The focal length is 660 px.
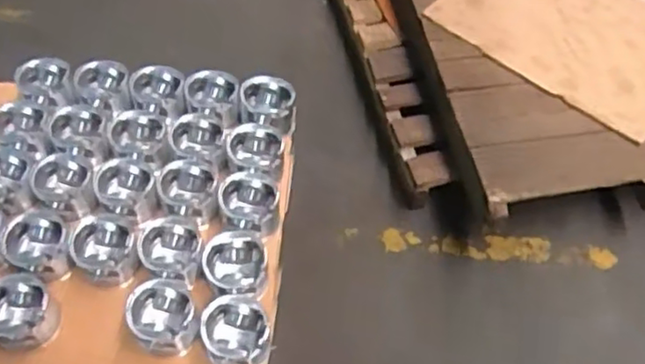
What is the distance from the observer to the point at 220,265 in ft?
3.929

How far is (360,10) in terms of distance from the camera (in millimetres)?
1947

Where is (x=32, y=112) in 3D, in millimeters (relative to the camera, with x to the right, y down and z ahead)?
(-603, -145, 1359)

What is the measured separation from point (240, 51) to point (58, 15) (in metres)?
0.663

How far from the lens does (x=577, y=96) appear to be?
1577mm

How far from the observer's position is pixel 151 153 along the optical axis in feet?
4.420

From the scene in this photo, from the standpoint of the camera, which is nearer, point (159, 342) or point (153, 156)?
point (159, 342)

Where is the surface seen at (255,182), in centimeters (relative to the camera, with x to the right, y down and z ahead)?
(-13.0, 0.1, 127.2)

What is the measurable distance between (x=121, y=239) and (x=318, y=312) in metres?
0.509

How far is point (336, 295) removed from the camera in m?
1.525

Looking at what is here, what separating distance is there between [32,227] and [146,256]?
23.3cm

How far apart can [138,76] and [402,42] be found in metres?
0.728

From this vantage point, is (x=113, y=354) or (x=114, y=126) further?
(x=114, y=126)

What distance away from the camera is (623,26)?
173.2 cm

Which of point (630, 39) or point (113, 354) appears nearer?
point (113, 354)

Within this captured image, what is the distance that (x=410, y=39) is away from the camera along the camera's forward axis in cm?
176.0

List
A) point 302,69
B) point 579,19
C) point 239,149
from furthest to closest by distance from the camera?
1. point 302,69
2. point 579,19
3. point 239,149

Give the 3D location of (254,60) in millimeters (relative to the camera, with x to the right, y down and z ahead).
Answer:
(-231, -413, 2232)

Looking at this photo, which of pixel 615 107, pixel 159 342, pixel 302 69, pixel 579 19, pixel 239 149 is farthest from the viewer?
pixel 302 69

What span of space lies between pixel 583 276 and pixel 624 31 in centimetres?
65.0

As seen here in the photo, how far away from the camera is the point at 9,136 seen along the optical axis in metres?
1.320

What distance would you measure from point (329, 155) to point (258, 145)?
1.485 ft

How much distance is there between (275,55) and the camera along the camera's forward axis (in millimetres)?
2166
